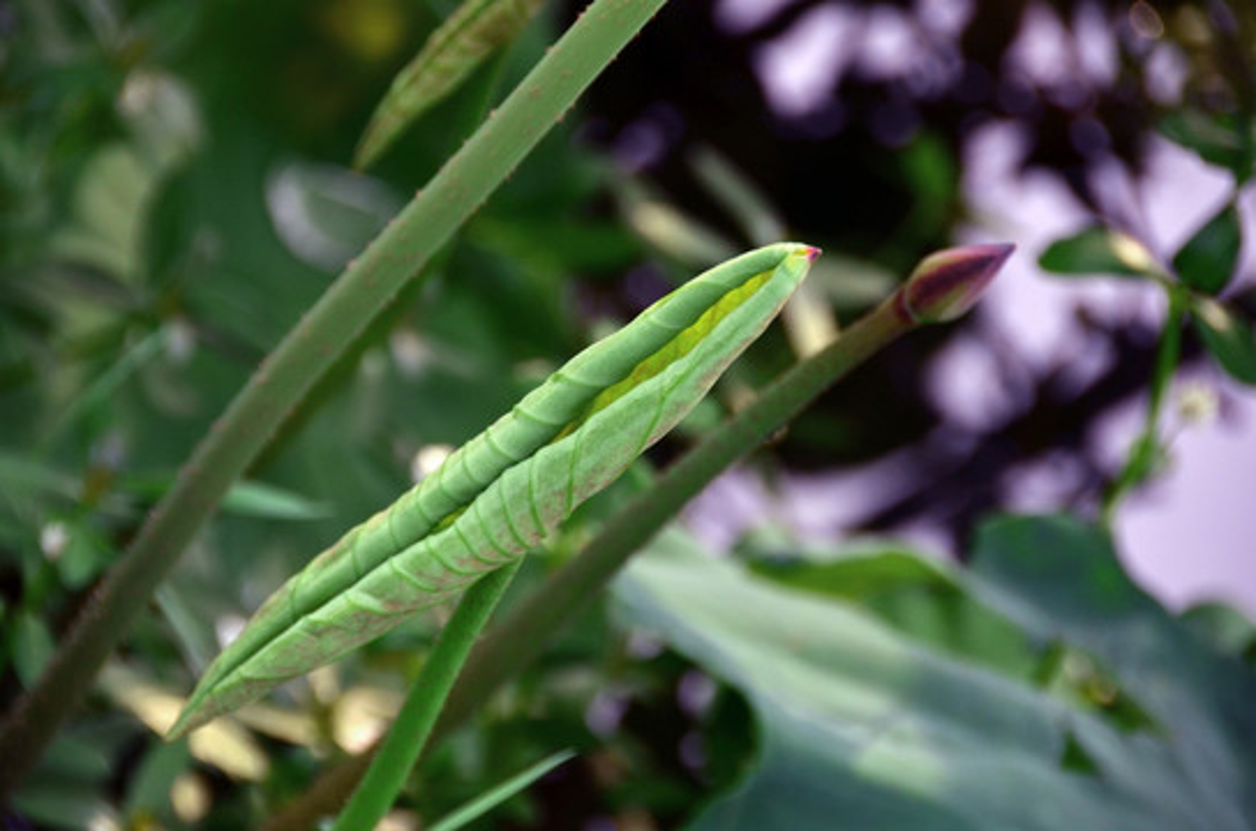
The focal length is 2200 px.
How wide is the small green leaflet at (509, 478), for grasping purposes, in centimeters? 2.9 cm
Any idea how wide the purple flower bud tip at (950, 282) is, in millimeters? Approximately 18 mm.
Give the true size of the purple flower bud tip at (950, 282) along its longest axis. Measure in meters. My estimate is 0.035 m.
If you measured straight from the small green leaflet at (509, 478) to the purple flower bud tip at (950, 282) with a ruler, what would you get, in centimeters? Close to 14.7 cm.
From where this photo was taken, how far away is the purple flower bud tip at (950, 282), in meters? That's 0.609 m.
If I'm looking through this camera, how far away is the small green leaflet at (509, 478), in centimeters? 53.9 cm from the camera.
